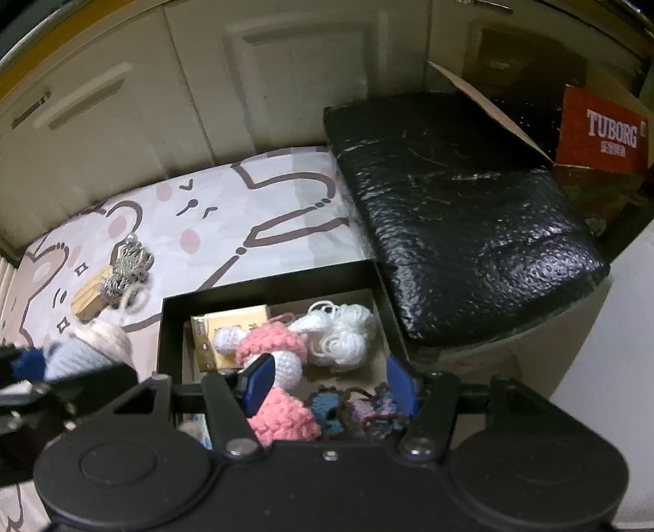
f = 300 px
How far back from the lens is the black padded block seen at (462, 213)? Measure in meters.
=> Around 0.269 m
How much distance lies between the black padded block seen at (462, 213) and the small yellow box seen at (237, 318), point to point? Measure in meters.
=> Around 0.234 m
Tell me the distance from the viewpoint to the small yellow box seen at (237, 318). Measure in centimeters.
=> Around 26.5 cm
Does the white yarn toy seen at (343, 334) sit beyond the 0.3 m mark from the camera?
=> No
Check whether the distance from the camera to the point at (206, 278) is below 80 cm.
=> Yes
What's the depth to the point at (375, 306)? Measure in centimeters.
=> Around 29.3 cm
